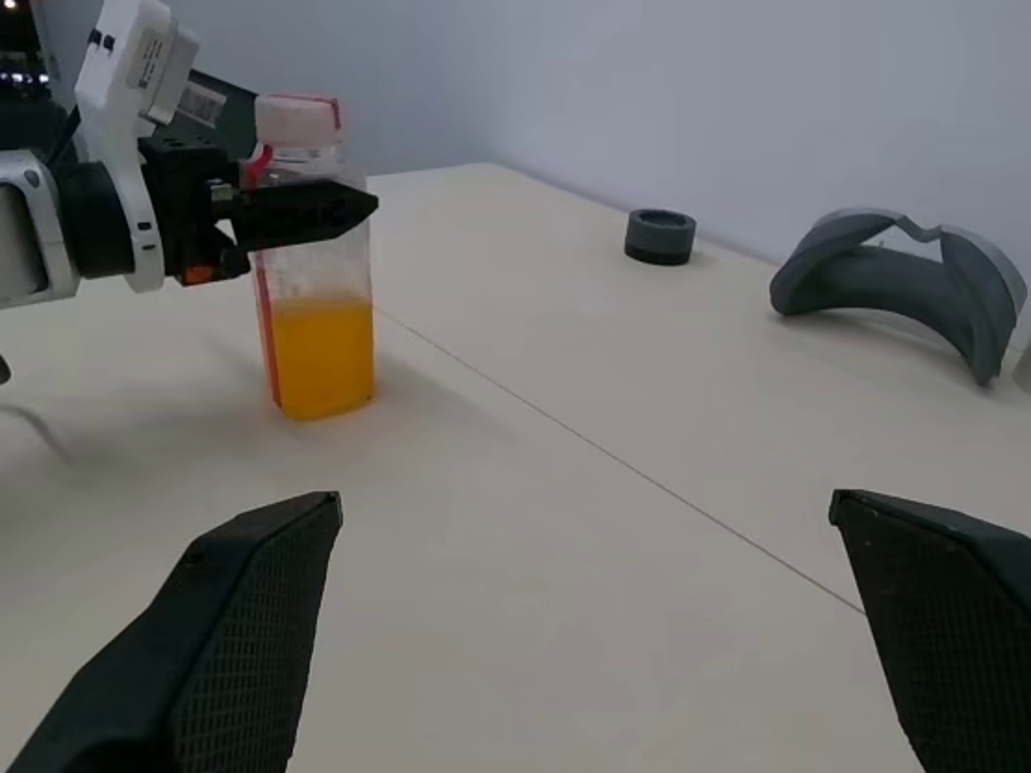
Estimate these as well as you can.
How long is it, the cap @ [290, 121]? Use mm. 35 mm
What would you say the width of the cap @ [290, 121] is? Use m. 0.020 m
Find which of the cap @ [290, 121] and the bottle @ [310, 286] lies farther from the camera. the bottle
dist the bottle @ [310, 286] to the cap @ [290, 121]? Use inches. 3.1 in
